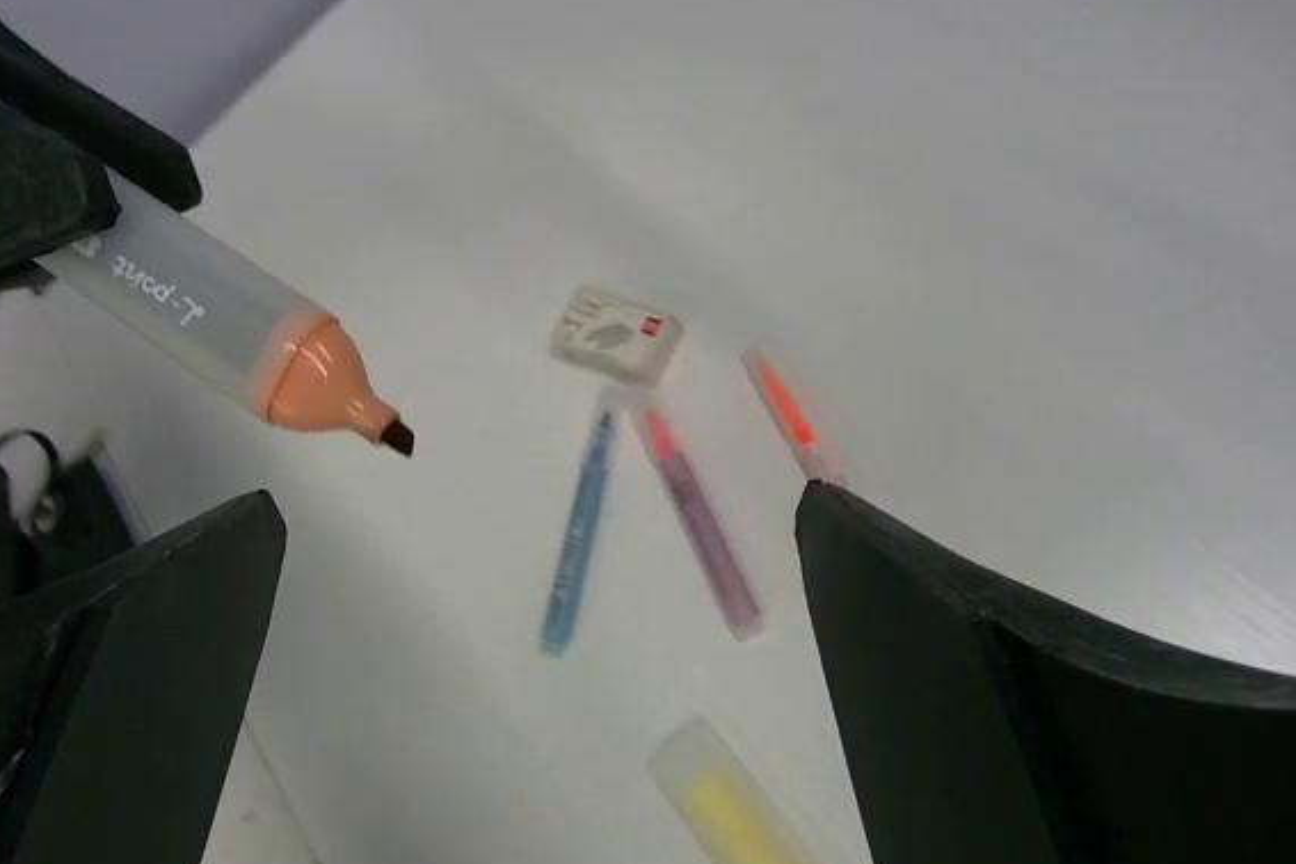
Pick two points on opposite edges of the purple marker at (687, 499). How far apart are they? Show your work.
Real size ≈ 10.7 cm
Opposite edges: (642, 407), (752, 633)
Size in pixels = √((752 − 642)² + (633 − 407)²) = 251 px
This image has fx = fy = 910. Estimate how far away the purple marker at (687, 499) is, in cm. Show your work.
Depth = focal length × real size / size in pixels = 910 × 10.7 / 251 = 38.8 cm
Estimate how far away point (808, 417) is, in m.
0.372
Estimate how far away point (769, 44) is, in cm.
46.2
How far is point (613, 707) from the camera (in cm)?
35.3
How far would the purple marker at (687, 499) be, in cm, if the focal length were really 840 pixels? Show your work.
Depth = focal length × real size / size in pixels = 840 × 10.7 / 251 = 35.8 cm
